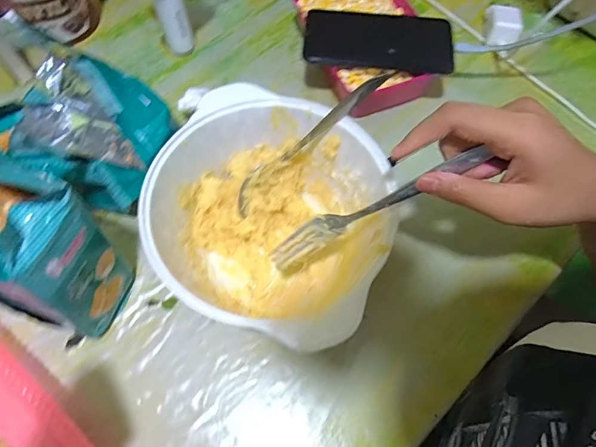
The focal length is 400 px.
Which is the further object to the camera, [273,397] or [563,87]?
[563,87]

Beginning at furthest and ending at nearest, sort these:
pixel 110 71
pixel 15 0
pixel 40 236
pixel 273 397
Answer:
pixel 15 0 → pixel 110 71 → pixel 273 397 → pixel 40 236

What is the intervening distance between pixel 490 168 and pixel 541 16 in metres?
0.396

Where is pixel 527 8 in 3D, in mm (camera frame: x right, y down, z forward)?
(291, -273, 513)

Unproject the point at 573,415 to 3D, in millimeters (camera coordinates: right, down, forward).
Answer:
(144, 100, 211)

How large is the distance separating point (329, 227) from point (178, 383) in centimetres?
18.3

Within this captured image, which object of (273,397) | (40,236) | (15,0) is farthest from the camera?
(15,0)

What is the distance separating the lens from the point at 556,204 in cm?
23.6

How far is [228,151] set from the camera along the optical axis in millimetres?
361

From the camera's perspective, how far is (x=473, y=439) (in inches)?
10.64

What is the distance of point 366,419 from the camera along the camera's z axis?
32.8 cm

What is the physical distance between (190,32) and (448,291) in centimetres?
39.4

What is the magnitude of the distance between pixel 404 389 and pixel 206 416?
16.4cm

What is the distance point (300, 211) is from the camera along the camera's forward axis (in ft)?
1.238

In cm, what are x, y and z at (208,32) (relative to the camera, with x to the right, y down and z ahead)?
(-10.9, -23.2, 49.1)

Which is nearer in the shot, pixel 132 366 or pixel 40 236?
pixel 40 236

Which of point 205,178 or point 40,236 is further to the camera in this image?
point 205,178

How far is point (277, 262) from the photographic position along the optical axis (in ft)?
1.021

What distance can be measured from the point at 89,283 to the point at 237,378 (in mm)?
140

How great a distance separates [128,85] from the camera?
38.3 cm

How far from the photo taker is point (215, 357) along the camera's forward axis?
344 millimetres

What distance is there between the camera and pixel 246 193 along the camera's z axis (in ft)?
1.174

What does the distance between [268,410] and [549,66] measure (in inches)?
19.44
